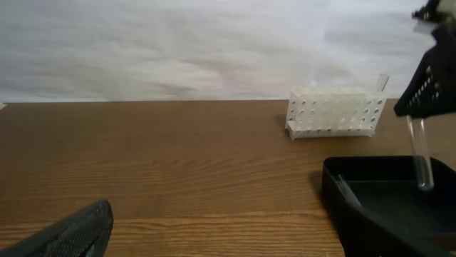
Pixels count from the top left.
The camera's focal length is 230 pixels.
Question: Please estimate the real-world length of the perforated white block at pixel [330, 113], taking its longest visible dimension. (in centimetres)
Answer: 18.7 cm

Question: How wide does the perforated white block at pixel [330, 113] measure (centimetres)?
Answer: 9.8 cm

